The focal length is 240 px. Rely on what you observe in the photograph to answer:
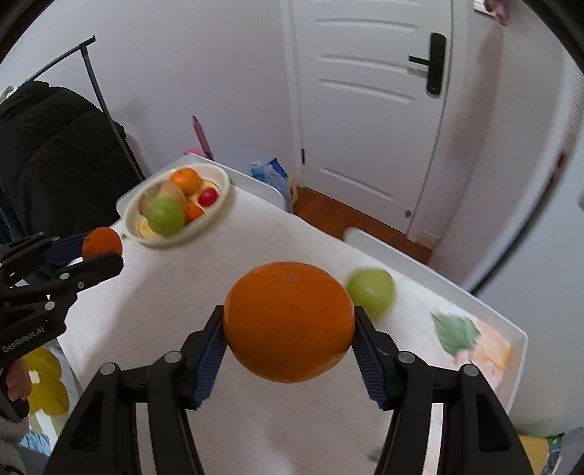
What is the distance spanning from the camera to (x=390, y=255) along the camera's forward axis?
0.251m

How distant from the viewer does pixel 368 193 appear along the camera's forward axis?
4.202ft

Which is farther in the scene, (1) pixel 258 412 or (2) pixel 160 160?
(2) pixel 160 160

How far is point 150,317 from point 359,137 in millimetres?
1160

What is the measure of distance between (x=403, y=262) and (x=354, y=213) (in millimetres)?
1202

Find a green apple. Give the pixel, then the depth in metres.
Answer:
(371,292), 0.202 metres

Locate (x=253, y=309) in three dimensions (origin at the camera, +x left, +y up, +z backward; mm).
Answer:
(15, -29, -91)

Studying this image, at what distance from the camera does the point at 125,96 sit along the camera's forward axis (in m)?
0.545

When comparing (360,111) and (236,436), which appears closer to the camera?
(236,436)

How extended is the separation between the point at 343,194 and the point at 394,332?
1275mm

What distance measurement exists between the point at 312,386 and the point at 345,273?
0.435 ft

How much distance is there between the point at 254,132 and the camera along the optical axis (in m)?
1.116

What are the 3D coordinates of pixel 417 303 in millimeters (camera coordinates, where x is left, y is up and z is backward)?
(-142, -73, -230)

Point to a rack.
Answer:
(90, 67)

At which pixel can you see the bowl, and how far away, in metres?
[202,224], 0.317 metres

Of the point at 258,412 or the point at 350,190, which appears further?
the point at 350,190

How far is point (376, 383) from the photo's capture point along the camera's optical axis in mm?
66

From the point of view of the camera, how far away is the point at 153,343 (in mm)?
216

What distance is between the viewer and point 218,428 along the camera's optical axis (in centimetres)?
15.7

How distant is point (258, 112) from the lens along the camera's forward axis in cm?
106.4
